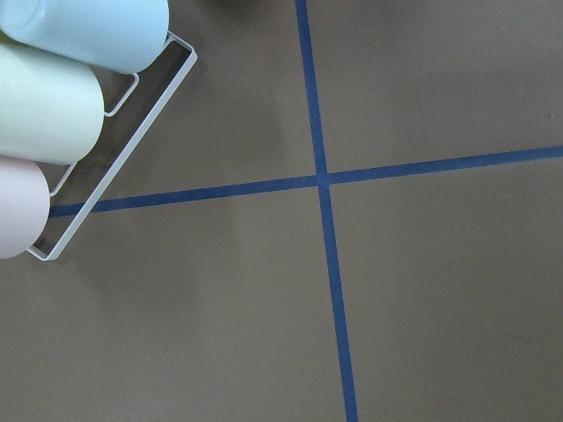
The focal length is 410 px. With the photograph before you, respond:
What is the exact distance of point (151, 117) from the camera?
1.187 ft

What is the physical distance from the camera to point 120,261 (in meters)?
0.360

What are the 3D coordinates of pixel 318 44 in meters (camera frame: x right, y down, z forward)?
(0.032, -0.152, 0.367)

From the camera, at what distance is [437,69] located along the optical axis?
0.362 m

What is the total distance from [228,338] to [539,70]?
1.184 feet

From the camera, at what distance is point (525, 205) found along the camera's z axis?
13.90 inches

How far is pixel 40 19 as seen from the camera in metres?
0.219

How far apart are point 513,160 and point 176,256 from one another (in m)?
0.306

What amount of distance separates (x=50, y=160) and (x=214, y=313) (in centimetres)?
17.6

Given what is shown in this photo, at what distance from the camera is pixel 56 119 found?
25.2 cm

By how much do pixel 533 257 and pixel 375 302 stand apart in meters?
0.141

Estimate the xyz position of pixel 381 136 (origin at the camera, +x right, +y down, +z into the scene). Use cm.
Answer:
(8.7, -6.8, 36.0)

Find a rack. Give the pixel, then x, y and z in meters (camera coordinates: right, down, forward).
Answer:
[128,153], at (-0.136, -0.053, 0.364)

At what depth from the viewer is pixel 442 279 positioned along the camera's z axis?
35.1 centimetres

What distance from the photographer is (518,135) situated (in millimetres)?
357
